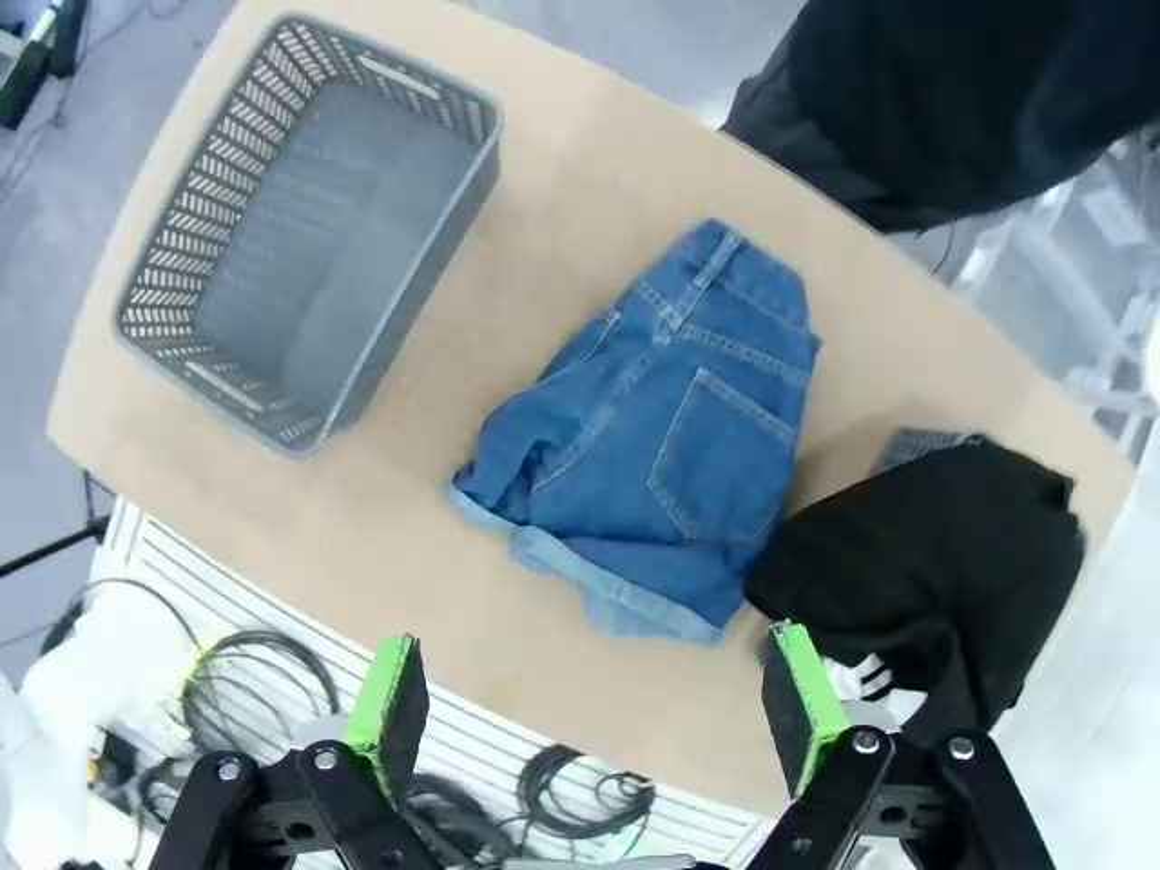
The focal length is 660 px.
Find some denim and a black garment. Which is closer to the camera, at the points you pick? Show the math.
Denim: at (629, 475), depth ~ 55.1 cm
Black garment: at (936, 566), depth ~ 46.5 cm
Comparison: 46.5 < 55.1
Closer to the camera: black garment
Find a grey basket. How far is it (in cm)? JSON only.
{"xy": [336, 182], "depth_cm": 54.3}
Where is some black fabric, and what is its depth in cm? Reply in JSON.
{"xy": [968, 104], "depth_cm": 45.1}
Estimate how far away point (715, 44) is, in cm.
134.9
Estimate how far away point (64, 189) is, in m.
1.307
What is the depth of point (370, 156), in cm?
54.1
